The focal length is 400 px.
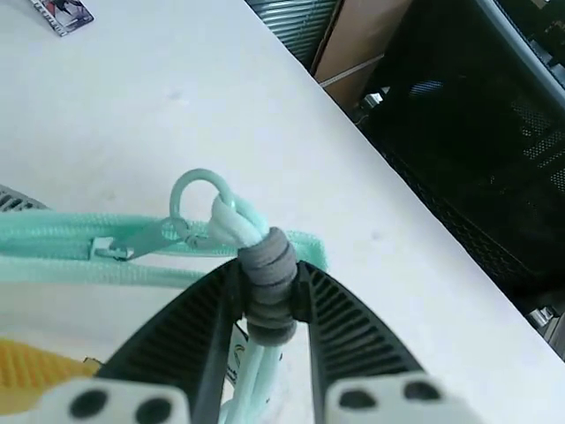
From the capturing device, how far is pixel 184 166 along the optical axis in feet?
1.331

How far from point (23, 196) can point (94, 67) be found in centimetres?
17.1

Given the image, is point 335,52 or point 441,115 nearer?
point 441,115

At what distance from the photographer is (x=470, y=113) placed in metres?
0.552

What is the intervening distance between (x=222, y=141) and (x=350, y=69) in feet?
3.260

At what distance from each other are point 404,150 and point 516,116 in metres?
0.215

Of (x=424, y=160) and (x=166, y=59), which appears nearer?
(x=166, y=59)

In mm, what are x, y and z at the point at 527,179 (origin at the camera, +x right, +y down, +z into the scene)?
(319, -44, 541)

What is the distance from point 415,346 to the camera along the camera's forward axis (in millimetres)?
397

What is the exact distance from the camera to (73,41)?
1.431 feet

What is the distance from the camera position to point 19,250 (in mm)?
154

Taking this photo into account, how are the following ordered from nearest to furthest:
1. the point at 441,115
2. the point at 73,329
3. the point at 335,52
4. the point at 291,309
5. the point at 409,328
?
the point at 291,309, the point at 73,329, the point at 409,328, the point at 441,115, the point at 335,52

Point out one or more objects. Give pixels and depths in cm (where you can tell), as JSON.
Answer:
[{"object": "zipper pull ring", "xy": [196, 194]}, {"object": "small printed card", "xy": [62, 12]}, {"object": "slider", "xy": [146, 240], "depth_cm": 15.8}]

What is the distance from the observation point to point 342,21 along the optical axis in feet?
3.470

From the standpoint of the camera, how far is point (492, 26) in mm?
449

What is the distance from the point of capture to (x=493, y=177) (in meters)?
0.581

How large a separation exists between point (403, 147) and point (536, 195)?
0.223 meters

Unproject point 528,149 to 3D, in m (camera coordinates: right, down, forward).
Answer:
(0.306, -0.081, 0.518)
